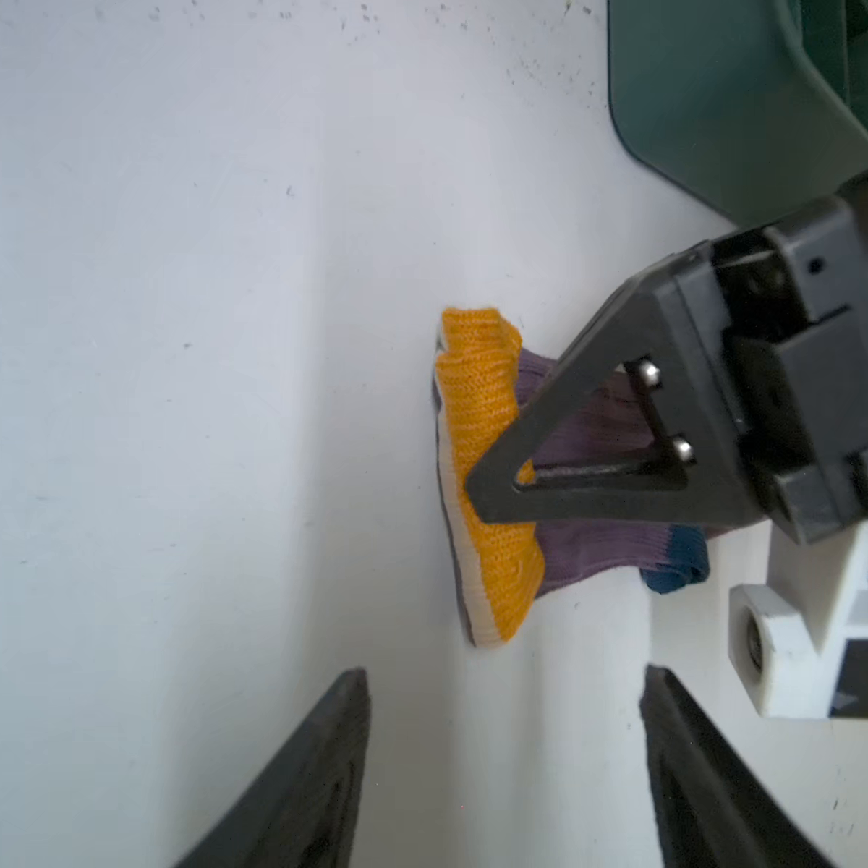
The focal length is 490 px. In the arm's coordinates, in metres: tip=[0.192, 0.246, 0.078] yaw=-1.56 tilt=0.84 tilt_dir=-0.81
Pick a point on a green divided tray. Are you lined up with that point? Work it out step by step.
Green divided tray: pixel (765, 98)
Going straight down, the gripper lands at: (349, 613)
Offset right in the picture ~ 0.144 m
Offset up in the picture ~ 0.180 m
Picture right, in the arm's axes = (cos(yaw), sin(yaw)) = (cos(-1.56), sin(-1.56)) = (0.011, -1.000)
Picture up, in the arm's axes = (-sin(yaw), cos(yaw)) = (1.000, 0.011)
Move = offset right * picture right + offset up * picture up = 0.144 * (0.011, -1.000) + 0.180 * (1.000, 0.011) = (0.182, -0.142) m
New position = tip + move = (0.192, 0.246) + (0.182, -0.142) = (0.374, 0.104) m
Distance to move = sqrt(0.182**2 + (-0.142)**2) = 0.231 m
Lined up (within 0.02 m)? 0.231 >= 0.02, so no
